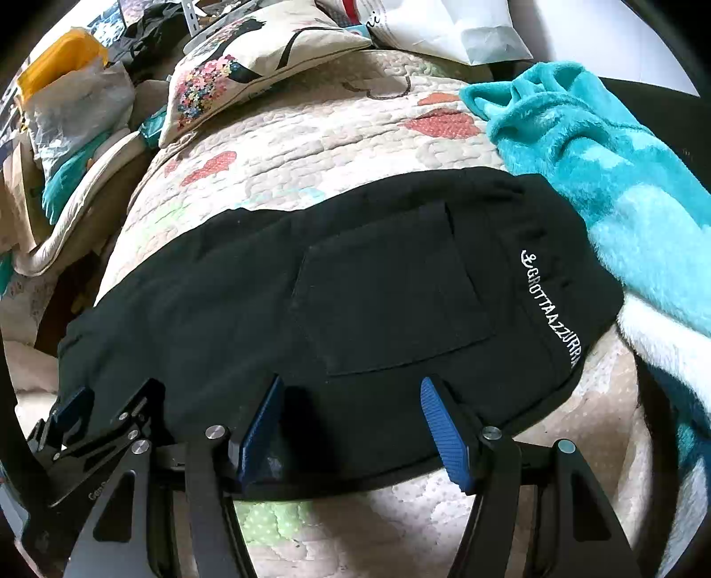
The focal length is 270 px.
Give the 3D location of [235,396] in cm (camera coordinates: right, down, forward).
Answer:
(-6.4, 5.0, 13.5)

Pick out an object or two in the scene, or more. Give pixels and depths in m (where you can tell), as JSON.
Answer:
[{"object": "floral pillow", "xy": [249, 58]}, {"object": "teal towel", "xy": [601, 156]}, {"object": "black pants", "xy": [355, 289], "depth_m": 0.148}]

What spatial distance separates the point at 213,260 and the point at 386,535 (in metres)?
0.204

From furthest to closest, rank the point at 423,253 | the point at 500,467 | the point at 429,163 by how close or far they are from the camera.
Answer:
1. the point at 429,163
2. the point at 423,253
3. the point at 500,467

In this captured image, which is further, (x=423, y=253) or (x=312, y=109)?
(x=312, y=109)

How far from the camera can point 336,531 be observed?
0.315 feet

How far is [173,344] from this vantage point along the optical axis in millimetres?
160

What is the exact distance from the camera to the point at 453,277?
13.5 cm

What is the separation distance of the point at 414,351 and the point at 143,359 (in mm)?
188

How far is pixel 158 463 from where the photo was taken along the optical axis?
0.060 metres

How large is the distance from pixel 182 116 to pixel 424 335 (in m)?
0.490

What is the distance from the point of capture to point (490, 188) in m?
0.140

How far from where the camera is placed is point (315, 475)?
0.359 ft

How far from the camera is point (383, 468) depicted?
10.8 centimetres

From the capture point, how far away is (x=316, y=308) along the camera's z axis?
0.490ft

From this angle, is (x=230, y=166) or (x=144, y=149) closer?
(x=230, y=166)

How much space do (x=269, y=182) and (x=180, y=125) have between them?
0.261m

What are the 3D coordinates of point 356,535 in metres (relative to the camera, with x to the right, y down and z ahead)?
(0.002, 0.107, 0.094)
